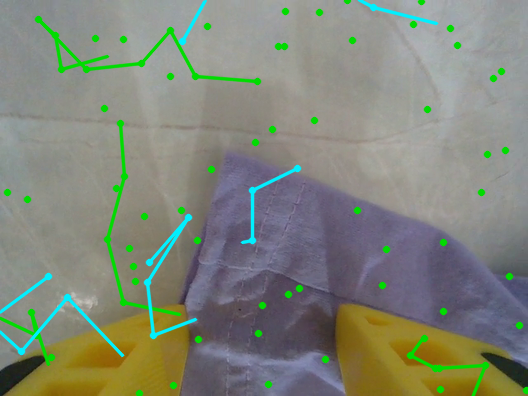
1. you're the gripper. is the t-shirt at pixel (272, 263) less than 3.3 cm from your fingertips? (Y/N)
Y
